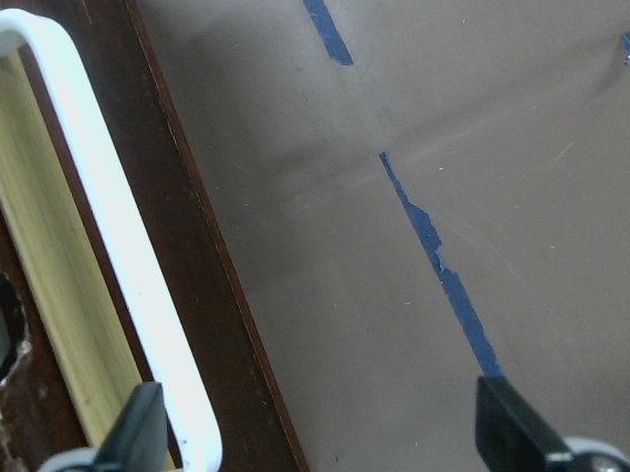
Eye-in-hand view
* **the handle at 2,32 side-to-side offset:** 10 centimetres left
* **gripper-frame up/down to the handle at 2,32:** 11 centimetres up
